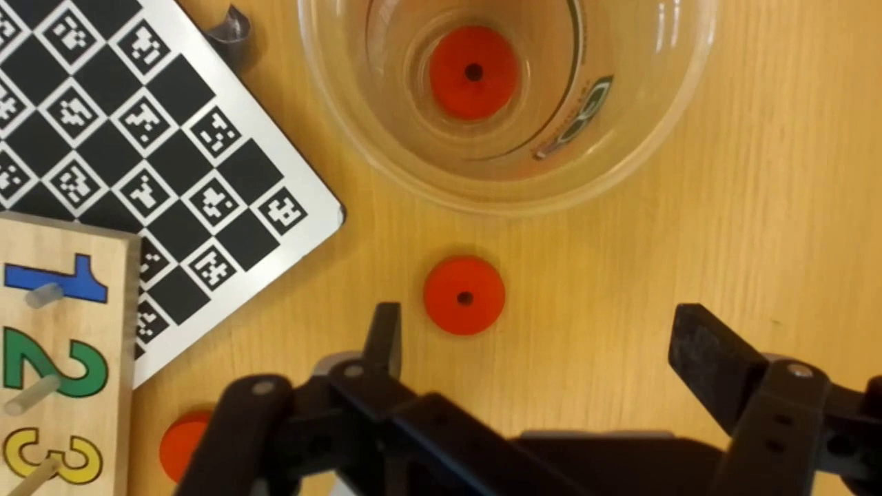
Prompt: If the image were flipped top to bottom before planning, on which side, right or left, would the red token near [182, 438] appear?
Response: Left

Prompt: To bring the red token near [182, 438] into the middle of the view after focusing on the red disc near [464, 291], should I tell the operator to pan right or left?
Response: Left

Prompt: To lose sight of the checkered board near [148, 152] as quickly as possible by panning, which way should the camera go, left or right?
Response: Right

